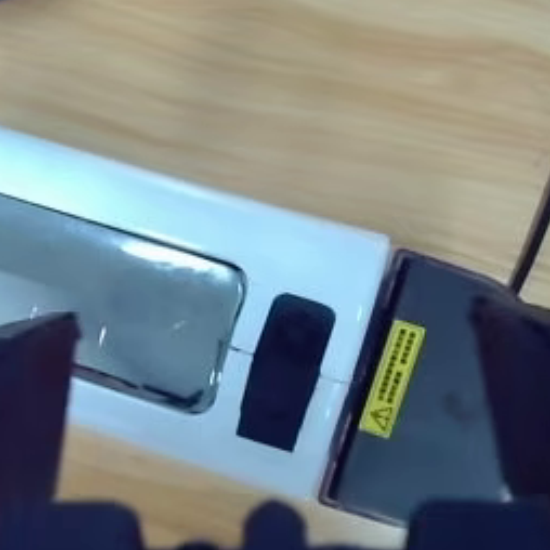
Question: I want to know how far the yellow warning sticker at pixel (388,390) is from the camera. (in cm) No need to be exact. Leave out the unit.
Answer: 25

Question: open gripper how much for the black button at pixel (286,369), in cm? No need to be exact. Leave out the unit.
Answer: 2

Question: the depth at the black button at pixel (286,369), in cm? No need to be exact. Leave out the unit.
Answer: 20

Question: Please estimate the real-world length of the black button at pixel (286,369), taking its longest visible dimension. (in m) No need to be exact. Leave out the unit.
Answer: 0.05

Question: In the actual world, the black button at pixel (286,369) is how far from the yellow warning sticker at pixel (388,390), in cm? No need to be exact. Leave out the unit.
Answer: 7

